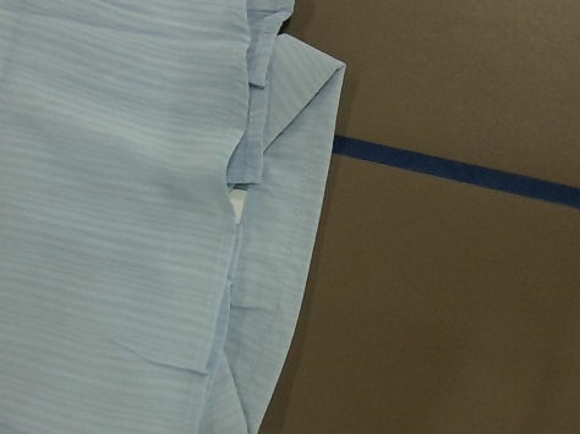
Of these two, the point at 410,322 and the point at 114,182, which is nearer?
the point at 410,322

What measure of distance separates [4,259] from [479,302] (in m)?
0.253

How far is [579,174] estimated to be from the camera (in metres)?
0.274

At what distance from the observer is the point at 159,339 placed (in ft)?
0.980

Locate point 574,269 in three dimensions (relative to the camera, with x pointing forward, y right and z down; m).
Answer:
(0.272, 0.138, 0.026)

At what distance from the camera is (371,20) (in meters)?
0.293

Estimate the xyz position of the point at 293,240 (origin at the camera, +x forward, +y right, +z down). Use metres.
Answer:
(0.292, 0.002, 0.012)

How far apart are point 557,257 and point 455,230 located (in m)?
0.050

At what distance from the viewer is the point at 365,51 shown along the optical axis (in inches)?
11.50

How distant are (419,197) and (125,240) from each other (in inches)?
6.15

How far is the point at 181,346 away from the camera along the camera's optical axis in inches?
11.67

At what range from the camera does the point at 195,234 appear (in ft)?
0.984

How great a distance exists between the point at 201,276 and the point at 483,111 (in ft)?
0.549

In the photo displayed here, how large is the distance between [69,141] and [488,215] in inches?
8.84

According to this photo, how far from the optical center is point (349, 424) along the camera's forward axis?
0.283m

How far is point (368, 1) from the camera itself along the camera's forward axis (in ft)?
0.963

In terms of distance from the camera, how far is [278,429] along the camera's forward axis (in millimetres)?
288

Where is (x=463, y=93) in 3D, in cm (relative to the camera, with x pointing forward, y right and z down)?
(28.3, 8.7, -6.2)

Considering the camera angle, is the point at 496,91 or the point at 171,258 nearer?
the point at 496,91

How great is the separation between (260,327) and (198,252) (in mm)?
50
